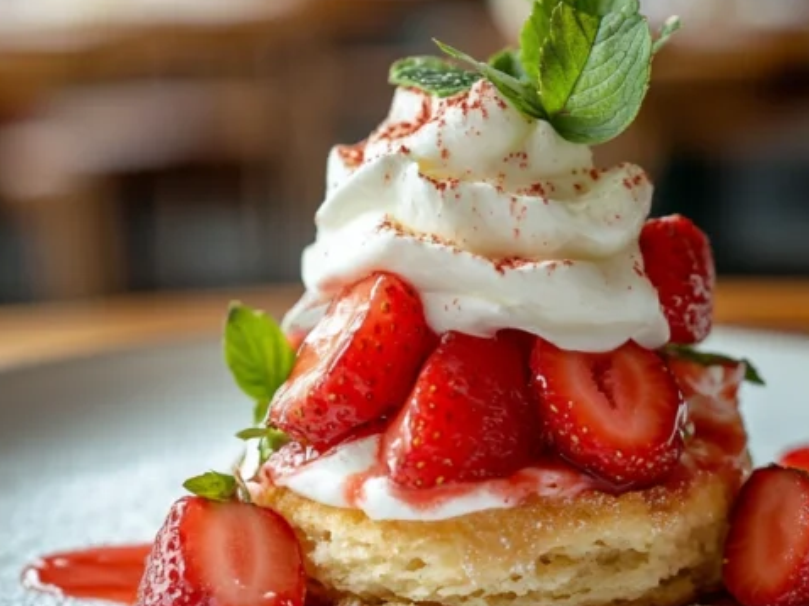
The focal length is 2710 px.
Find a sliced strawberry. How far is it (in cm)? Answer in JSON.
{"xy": [354, 363], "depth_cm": 44.3}
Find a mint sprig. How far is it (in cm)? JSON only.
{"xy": [561, 58], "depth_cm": 44.8}
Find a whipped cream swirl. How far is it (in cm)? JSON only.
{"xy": [489, 224], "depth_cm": 45.7}
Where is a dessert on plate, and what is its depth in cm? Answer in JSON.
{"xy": [503, 383], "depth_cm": 44.4}
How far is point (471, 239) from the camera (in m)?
0.456
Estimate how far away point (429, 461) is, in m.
0.438
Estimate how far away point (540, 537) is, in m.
0.441
